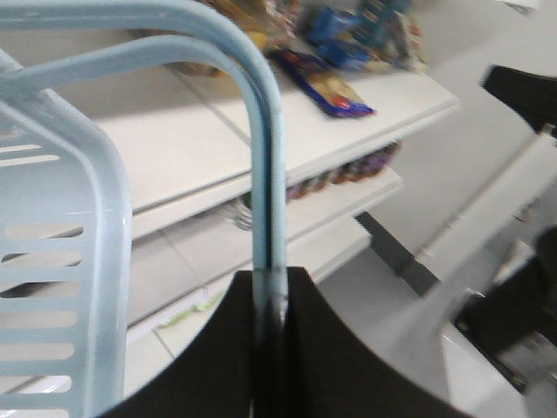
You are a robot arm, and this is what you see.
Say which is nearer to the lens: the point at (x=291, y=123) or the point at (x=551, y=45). the point at (x=291, y=123)
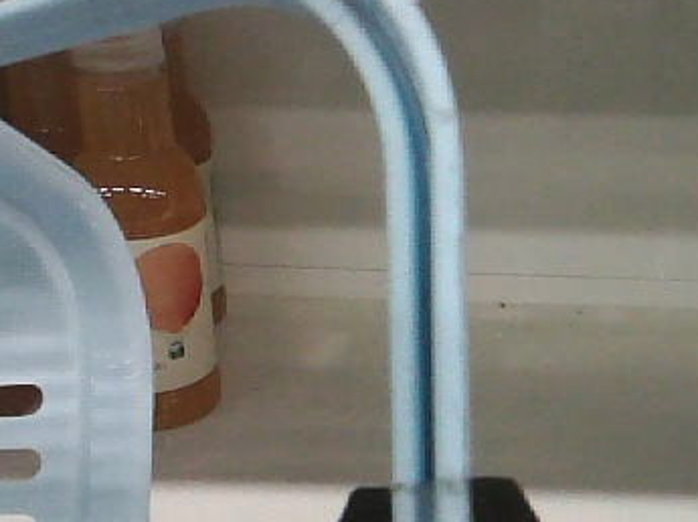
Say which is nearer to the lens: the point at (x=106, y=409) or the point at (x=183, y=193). the point at (x=106, y=409)
